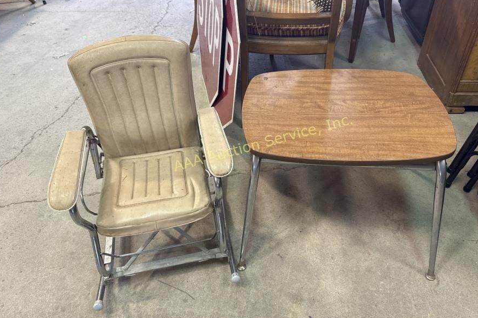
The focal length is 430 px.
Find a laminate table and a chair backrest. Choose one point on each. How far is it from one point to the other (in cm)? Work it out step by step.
Laminate table: at (347, 127), depth ≈ 124.2 cm
Chair backrest: at (138, 93), depth ≈ 128.7 cm
Difference across the image ≈ 62.5 cm
Depth difference = 128.7 − 124.2 = 4.5 cm
Total distance = √(difference across the image² + depth difference²) = √(62.5² + 4.5²) = 62.7 cm
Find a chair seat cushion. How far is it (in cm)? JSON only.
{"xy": [152, 191], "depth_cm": 126.6}
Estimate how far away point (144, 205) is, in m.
1.218
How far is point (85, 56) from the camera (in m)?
1.185
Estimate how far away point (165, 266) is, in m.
1.378
